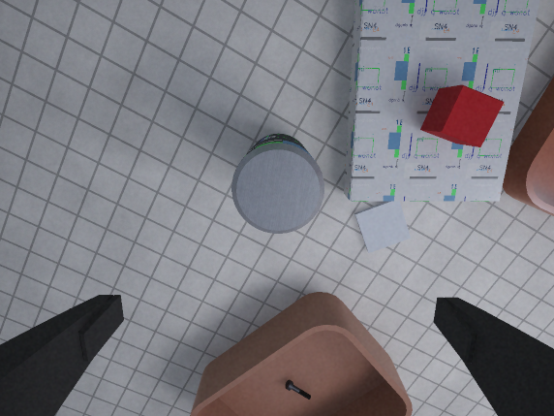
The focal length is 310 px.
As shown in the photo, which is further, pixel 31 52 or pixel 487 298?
pixel 487 298

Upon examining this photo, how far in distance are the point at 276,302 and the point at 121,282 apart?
187 mm

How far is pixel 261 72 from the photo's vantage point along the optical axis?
30.3 cm

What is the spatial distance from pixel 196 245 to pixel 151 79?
0.183 metres

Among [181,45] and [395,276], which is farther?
[395,276]

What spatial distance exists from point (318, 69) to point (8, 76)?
0.306 m

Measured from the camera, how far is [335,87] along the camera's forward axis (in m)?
0.306

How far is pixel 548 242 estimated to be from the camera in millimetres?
353

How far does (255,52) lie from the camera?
0.976 ft

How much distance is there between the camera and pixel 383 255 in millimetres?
359

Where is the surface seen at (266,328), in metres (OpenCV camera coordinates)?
(-0.012, 0.146, 0.375)

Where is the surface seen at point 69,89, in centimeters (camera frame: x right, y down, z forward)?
(-20.8, -11.8, 30.9)

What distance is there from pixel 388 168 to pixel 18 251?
42.2cm

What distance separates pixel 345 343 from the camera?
39.2 cm

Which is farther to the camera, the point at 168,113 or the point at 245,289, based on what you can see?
the point at 245,289

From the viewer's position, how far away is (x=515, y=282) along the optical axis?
1.210 feet

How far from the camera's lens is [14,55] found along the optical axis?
30.1 cm
